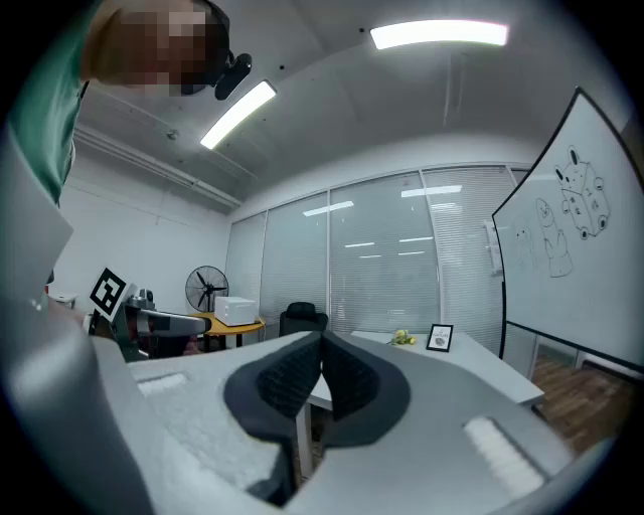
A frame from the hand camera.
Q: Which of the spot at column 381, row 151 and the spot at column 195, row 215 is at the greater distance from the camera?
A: the spot at column 195, row 215
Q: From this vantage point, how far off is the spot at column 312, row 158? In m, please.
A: roughly 2.19 metres
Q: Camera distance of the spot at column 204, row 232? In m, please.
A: roughly 2.50 metres
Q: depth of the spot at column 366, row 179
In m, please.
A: roughly 1.68 metres
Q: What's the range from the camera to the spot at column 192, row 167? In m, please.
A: roughly 2.27 metres
